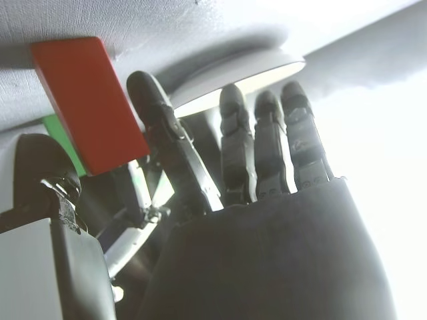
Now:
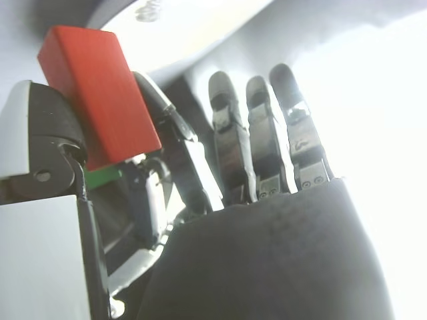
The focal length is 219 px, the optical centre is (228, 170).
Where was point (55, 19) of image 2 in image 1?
[170, 78]
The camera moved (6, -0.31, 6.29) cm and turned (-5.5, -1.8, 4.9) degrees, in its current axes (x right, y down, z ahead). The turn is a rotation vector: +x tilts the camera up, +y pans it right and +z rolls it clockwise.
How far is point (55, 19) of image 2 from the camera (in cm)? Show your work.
Match in image 1: (170, 78)
Lens distortion: too large to triangulate
Depth: about 14.6 cm
